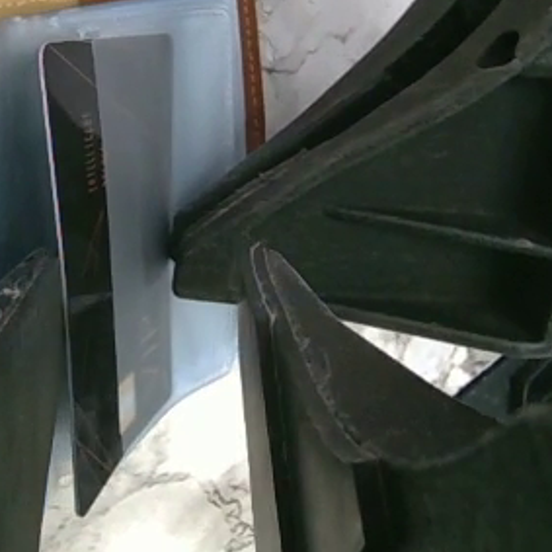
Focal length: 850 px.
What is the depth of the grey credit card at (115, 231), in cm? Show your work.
Physical span ≈ 8.4 cm
Edge pixels: (105, 40), (127, 447)
Span in the image = sqrt((127 - 105)^2 + (447 - 40)^2) = 408 px
Depth = focal length * physical span / span in the image = 850 * 8.4 / 408 = 17.5 cm
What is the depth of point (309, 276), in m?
0.178
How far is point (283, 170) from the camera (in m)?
0.176
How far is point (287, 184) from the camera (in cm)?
17.1
